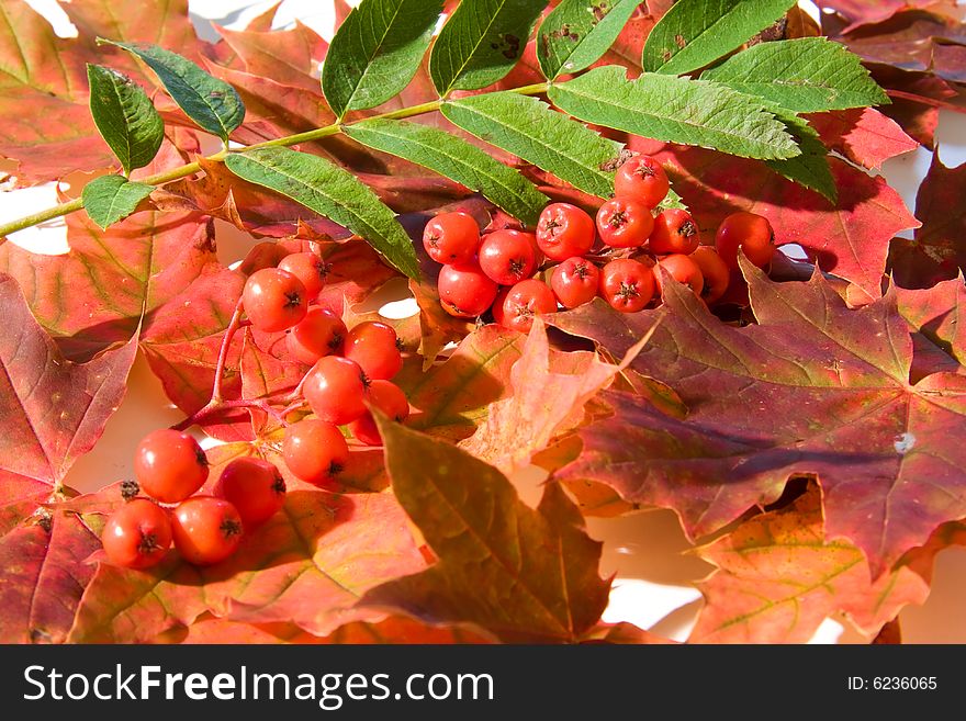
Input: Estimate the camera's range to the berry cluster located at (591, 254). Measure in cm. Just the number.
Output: 23.3
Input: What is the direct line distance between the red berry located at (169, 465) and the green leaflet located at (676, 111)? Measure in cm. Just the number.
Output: 9.2
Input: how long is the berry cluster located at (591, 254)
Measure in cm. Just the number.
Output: 5.0
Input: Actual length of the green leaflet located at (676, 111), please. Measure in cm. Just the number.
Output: 3.8
